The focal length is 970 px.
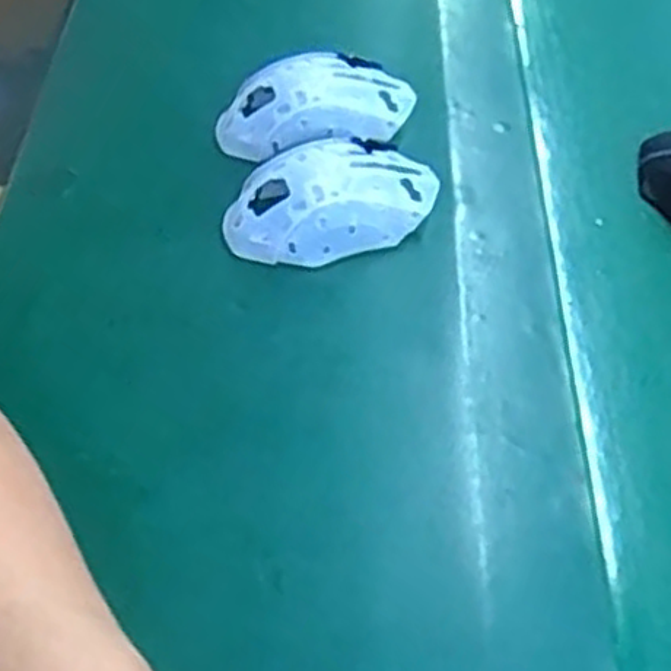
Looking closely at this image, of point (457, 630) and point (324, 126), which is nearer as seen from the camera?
point (457, 630)

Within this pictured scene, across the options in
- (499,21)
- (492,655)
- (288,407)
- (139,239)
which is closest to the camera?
(492,655)

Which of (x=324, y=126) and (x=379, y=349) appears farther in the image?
(x=324, y=126)

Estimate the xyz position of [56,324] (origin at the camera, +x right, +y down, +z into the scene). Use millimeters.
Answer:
(-138, -5, 466)

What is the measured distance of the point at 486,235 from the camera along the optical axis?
52.3 cm

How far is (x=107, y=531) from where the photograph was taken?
1.316 feet

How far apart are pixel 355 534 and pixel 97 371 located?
146mm

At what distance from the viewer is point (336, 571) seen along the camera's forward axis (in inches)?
15.67

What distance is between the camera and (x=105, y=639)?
315mm

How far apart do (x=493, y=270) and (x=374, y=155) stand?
0.09 meters

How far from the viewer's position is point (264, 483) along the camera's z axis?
1.390ft

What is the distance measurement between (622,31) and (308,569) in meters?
0.48

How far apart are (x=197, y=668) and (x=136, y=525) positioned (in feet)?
0.22

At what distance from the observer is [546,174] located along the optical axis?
58.3 centimetres

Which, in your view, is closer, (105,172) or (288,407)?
(288,407)

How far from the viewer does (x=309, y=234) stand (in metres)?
0.50

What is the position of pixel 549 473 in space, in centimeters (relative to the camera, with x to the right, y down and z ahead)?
(9.5, 6.2, 43.7)

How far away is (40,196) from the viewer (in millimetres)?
526

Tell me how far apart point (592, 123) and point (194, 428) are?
1.117 feet

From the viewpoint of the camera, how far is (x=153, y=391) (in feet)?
1.47

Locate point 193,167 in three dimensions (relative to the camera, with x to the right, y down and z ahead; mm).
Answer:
(-82, -96, 553)

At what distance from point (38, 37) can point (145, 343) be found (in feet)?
1.86

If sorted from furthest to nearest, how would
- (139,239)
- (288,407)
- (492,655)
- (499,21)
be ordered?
(499,21), (139,239), (288,407), (492,655)
